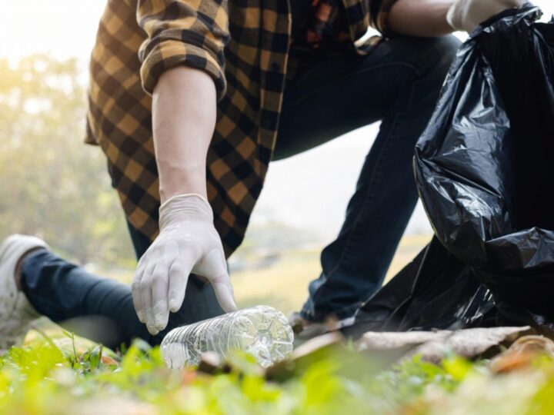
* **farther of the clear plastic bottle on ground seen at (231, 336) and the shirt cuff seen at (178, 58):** shirt cuff
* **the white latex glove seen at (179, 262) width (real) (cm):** 11
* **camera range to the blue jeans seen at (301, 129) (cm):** 170
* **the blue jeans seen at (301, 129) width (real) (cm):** 38
